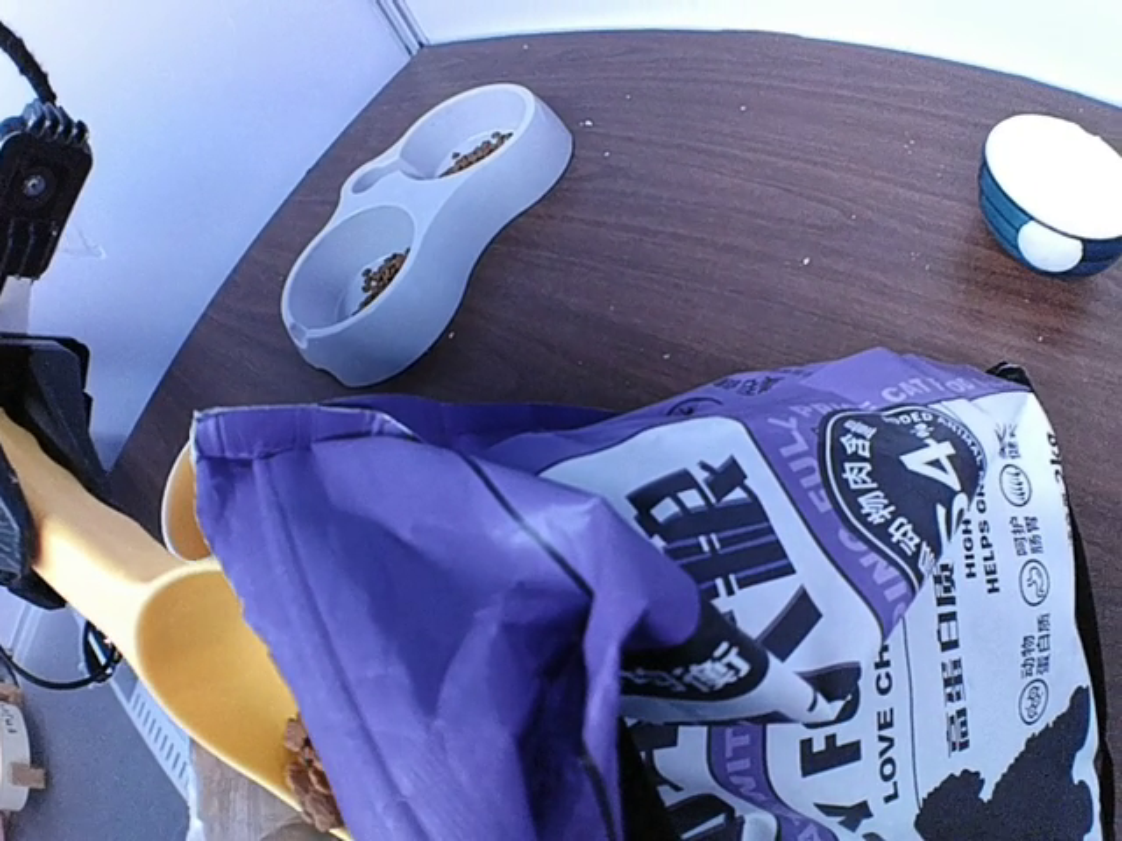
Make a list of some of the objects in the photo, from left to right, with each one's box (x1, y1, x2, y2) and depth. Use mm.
brown kibble: [284, 717, 309, 753]; 117 mm
brown kibble: [284, 760, 310, 794]; 114 mm
brown kibble: [440, 131, 512, 177]; 501 mm

